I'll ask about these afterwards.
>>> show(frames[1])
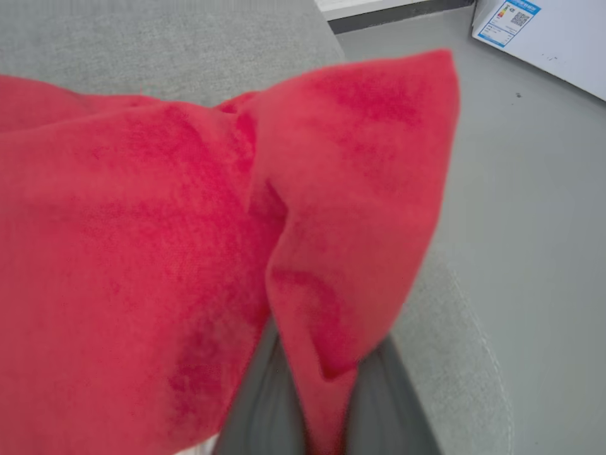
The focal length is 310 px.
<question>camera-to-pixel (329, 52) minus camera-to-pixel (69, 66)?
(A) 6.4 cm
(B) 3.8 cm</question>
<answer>B</answer>
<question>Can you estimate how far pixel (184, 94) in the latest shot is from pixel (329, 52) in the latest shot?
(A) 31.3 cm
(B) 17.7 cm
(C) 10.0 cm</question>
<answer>C</answer>
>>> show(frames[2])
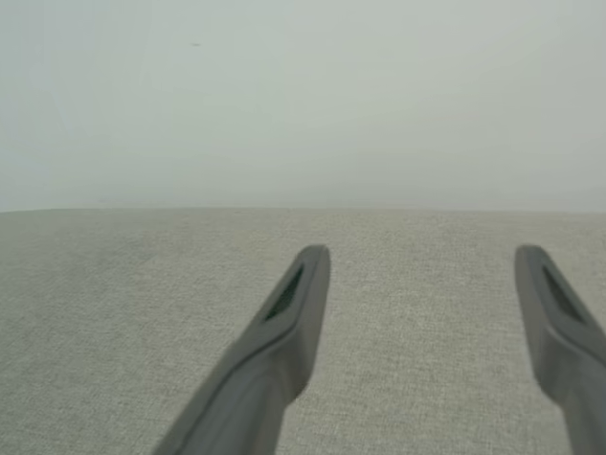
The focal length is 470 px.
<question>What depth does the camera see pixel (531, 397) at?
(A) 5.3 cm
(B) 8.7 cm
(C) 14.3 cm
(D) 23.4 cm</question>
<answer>D</answer>
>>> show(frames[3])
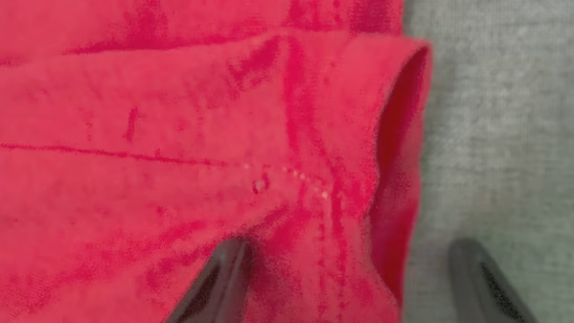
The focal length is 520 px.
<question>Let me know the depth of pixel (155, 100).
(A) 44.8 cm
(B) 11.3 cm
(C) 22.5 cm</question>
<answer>B</answer>
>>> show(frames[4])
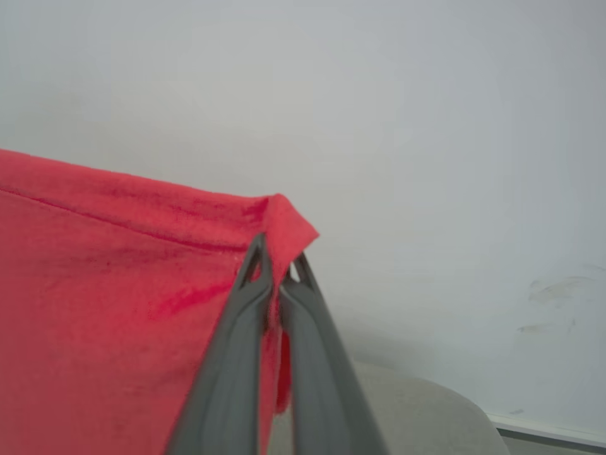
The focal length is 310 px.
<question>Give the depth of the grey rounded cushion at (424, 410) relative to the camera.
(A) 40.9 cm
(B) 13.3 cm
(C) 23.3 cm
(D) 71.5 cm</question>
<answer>A</answer>
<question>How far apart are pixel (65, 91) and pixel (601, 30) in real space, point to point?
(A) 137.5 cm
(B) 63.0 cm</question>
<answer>B</answer>
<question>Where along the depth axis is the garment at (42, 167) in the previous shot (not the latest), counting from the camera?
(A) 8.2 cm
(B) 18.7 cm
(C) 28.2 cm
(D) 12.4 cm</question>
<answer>D</answer>
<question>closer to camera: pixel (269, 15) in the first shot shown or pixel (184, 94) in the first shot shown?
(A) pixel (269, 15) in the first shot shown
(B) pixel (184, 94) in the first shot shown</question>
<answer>B</answer>
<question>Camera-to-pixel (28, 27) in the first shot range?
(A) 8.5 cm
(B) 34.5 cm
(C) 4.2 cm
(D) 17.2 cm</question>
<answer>D</answer>
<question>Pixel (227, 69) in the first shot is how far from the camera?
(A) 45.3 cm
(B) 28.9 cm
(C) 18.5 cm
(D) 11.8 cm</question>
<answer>C</answer>
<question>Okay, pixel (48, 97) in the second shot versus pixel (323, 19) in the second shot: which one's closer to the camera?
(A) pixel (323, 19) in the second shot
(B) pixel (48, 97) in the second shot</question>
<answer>A</answer>
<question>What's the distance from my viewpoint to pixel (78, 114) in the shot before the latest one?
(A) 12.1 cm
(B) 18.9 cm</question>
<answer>A</answer>
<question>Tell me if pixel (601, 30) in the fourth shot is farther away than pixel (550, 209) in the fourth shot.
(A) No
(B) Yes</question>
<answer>A</answer>
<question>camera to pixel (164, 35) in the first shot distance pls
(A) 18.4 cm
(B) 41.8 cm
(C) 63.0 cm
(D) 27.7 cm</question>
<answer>A</answer>
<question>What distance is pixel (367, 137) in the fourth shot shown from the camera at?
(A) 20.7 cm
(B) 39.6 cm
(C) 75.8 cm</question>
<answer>B</answer>
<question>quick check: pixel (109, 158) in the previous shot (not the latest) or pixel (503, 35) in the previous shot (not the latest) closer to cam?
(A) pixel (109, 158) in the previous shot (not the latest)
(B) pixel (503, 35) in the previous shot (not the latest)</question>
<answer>B</answer>
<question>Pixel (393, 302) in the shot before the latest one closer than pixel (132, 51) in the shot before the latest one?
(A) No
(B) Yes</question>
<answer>B</answer>
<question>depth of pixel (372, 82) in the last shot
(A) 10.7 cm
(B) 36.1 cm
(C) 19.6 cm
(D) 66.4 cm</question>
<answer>B</answer>
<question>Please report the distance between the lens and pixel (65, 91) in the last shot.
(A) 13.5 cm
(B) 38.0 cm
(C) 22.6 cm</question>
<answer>B</answer>
